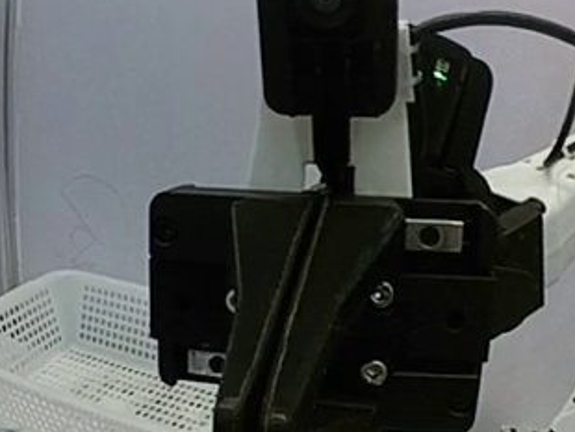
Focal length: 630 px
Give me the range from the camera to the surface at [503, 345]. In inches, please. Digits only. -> 27.9
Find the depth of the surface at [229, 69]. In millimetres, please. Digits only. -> 706
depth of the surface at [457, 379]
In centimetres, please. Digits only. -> 16.7
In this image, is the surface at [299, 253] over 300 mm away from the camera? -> No.
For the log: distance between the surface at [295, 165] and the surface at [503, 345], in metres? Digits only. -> 0.611
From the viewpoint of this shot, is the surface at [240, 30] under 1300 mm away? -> Yes.
